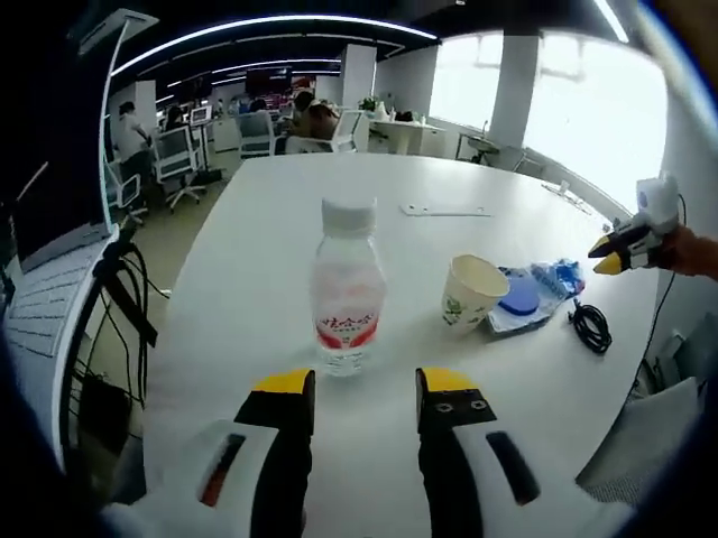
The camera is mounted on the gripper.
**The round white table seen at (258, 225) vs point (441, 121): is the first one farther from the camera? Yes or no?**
no

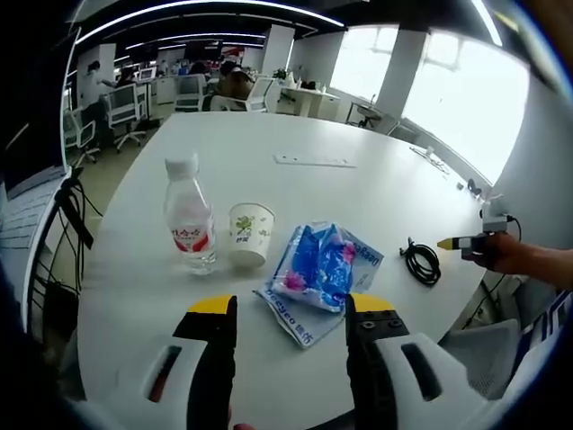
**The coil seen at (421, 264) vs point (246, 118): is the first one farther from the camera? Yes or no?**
no

